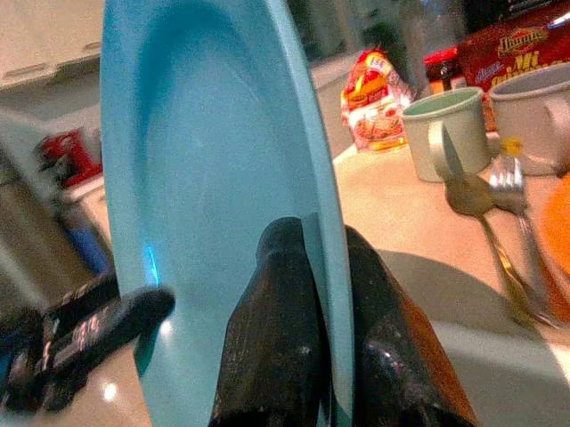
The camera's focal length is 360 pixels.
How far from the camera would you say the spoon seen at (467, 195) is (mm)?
336 mm
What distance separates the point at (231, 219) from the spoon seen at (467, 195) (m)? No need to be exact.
0.28 m
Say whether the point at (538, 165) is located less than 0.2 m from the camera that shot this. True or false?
false
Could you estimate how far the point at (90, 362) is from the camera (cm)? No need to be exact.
20 cm
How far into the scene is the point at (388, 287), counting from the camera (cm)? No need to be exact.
7 cm
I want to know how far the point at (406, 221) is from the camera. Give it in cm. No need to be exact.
35 cm
